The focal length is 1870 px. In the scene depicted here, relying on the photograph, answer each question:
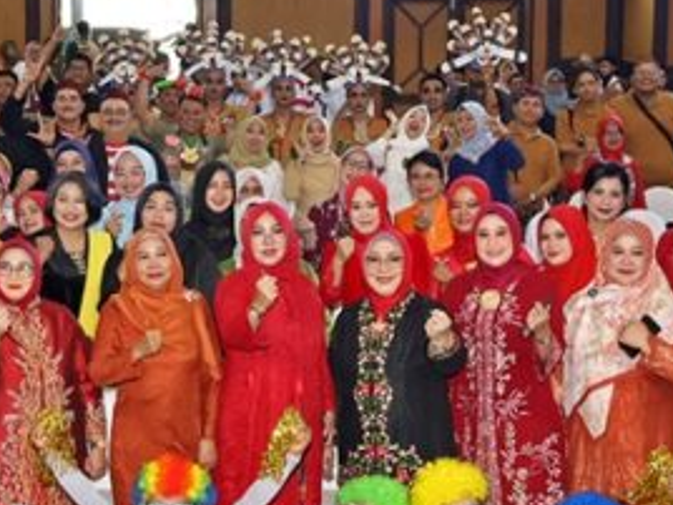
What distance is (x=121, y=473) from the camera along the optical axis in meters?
6.54

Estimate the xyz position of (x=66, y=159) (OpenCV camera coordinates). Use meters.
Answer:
(-1.21, -0.42, 8.36)

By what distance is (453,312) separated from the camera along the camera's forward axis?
22.3 ft

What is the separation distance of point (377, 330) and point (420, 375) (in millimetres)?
215

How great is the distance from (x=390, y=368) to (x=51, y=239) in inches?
60.2

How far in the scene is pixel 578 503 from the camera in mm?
5715

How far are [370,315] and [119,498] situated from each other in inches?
43.0

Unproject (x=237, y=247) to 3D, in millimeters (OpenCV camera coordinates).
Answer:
(-433, -22, 8191)

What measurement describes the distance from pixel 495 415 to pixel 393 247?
0.72 m

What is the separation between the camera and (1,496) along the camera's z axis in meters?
6.36

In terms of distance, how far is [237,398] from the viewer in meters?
6.56

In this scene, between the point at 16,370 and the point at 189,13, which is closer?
the point at 16,370

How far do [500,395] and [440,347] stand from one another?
0.38 meters

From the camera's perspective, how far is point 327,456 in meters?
7.14

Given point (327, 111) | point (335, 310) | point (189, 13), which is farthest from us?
point (189, 13)

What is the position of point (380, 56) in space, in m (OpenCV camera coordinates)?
(0.35, -1.57, 15.12)

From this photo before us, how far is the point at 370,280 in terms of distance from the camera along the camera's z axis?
21.5 feet

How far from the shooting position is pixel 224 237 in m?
7.73

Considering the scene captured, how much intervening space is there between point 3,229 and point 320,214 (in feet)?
7.49

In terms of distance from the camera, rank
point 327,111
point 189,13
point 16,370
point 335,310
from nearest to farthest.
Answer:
point 16,370, point 335,310, point 327,111, point 189,13

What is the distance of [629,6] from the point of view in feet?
70.5

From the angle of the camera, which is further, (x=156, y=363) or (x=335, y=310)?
(x=335, y=310)
